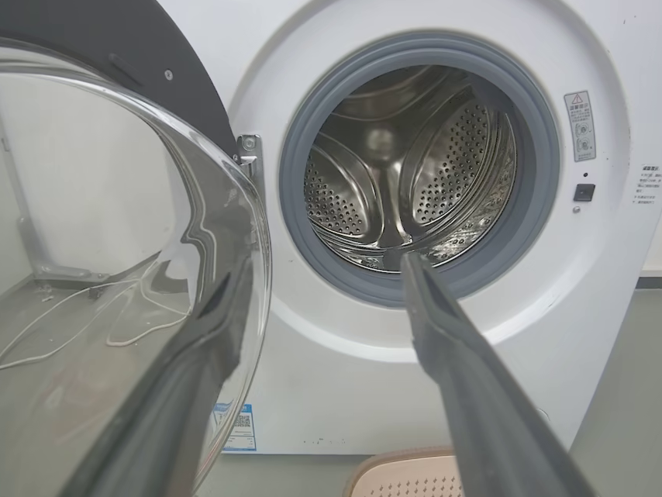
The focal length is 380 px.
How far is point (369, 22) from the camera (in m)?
0.40
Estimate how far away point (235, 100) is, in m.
0.42
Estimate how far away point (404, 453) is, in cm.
50.7
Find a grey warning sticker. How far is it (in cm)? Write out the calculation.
Pixel: (576, 99)
Endpoints: (575, 92), (587, 159)
Apparent span = √((587 − 575)² + (159 − 92)²) = 68 px
Actual span ≈ 8.2 cm
Distance = focal length × actual span / apparent span = 380 × 8.2 / 68 = 45.8 cm
